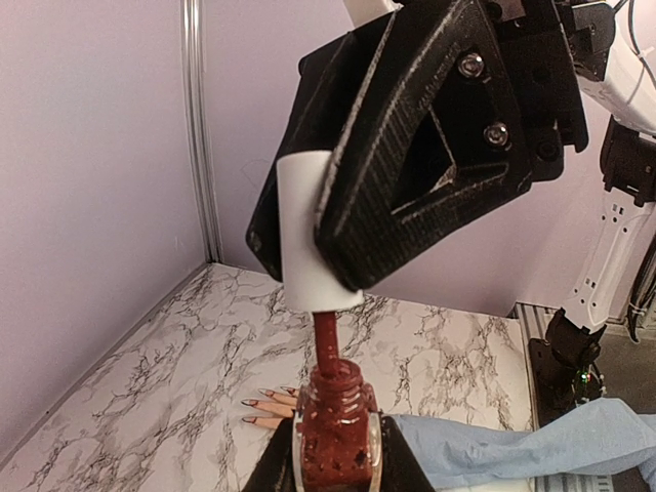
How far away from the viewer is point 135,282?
0.616m

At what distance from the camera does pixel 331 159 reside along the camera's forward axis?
0.212 ft

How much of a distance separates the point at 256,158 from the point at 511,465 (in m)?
0.703

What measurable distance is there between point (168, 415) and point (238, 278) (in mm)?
371

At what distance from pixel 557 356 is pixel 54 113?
0.862 m

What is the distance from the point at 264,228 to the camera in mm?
72

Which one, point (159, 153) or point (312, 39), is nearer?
point (312, 39)

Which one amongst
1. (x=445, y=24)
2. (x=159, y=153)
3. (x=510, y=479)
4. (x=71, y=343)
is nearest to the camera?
(x=445, y=24)

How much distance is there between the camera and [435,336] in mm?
592

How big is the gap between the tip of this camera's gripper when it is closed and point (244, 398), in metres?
0.434

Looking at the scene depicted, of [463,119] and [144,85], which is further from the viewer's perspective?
[144,85]

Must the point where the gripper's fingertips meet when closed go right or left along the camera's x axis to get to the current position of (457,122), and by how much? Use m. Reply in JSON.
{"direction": "right", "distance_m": 0.034}

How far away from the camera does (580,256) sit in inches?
23.16

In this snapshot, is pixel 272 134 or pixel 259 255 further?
pixel 272 134

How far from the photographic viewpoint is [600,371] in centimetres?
48.3

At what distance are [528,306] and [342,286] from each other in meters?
0.741

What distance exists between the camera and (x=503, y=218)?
23.96 inches

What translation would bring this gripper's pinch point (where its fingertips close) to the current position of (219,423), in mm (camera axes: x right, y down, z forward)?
(-162, 187, 334)

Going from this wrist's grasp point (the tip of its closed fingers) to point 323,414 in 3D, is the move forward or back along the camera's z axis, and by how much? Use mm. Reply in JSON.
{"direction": "back", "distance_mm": 19}

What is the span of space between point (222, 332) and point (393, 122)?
1.957 feet

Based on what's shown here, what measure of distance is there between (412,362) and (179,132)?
645 mm

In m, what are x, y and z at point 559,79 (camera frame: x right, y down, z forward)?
(0.071, -0.055, 0.084)

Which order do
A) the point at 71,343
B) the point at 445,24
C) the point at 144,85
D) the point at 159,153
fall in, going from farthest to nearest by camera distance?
1. the point at 159,153
2. the point at 144,85
3. the point at 71,343
4. the point at 445,24

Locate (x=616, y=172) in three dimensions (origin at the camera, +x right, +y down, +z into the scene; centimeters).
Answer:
(33.3, -9.4, 30.7)

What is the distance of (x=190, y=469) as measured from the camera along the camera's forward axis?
1.176 ft

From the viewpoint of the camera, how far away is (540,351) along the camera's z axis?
531 millimetres

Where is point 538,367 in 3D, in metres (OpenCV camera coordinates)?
(0.347, 0.195, 0.496)
